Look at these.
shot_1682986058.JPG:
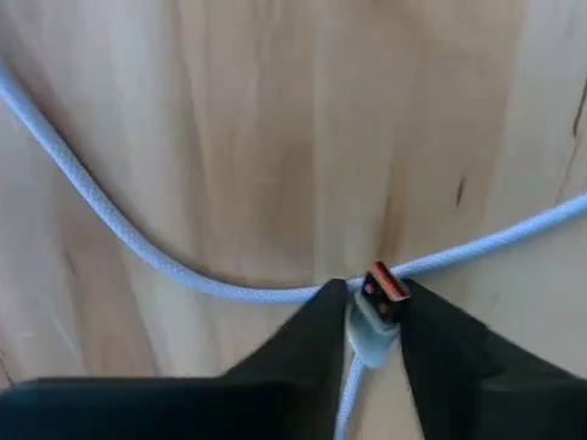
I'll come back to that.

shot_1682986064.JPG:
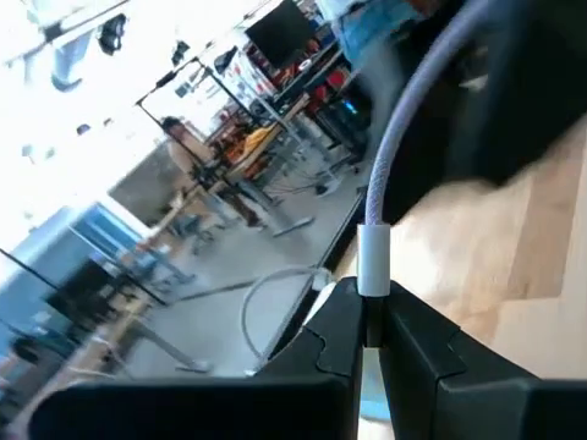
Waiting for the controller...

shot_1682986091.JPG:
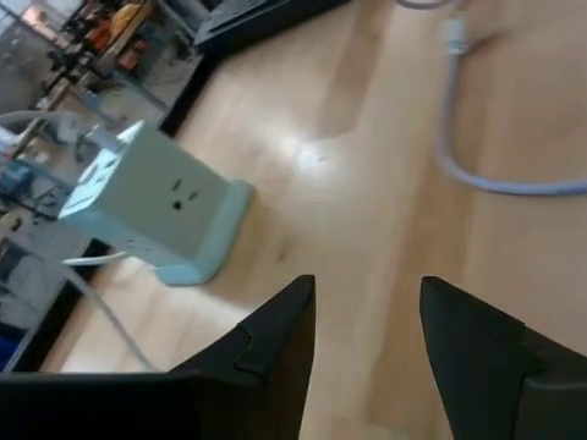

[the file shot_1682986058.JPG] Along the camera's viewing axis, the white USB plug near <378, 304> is 9.9 centimetres out.
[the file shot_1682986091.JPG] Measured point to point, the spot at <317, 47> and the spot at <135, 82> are 387.4 centimetres apart.
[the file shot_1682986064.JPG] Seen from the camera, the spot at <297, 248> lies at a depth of 376.3 centimetres.
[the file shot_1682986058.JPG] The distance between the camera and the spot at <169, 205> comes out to 9.8 centimetres.
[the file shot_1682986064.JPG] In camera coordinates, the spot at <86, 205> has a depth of 432.9 centimetres.
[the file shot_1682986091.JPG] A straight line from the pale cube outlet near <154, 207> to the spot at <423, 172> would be 16.5 centimetres long.
